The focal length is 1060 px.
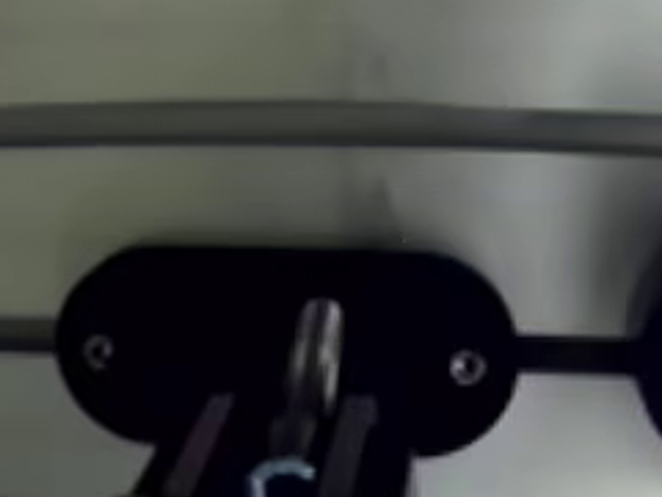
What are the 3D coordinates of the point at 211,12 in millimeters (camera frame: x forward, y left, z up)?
(223, 26, 51)

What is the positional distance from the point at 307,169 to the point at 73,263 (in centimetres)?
6.0

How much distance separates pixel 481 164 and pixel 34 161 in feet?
0.332

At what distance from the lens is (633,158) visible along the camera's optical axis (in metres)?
0.219

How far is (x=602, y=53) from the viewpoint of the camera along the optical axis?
214 millimetres

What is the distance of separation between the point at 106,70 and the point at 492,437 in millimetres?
121

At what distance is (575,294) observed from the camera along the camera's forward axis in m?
0.229

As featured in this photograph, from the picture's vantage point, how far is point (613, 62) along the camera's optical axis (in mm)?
214

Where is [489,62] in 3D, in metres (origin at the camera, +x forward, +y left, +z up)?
(0.217, -0.033, 0.039)

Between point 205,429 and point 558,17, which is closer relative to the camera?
point 205,429

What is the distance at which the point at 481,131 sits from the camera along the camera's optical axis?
0.749 feet

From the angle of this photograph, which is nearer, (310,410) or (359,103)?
(310,410)

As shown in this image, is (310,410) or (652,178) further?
(652,178)

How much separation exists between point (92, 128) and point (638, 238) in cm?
12.6

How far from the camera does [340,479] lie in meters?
0.146

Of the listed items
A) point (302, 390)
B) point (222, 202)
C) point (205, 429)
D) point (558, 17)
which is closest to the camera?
point (205, 429)

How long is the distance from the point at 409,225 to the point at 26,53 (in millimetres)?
95

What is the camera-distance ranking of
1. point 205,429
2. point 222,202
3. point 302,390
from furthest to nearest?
point 222,202
point 302,390
point 205,429

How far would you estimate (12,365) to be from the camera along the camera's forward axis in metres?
0.252

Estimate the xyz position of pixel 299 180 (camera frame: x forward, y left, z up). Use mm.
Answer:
(230, 7, 15)

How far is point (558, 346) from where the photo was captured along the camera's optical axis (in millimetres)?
237

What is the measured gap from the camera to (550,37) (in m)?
0.214

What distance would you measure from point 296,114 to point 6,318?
90mm
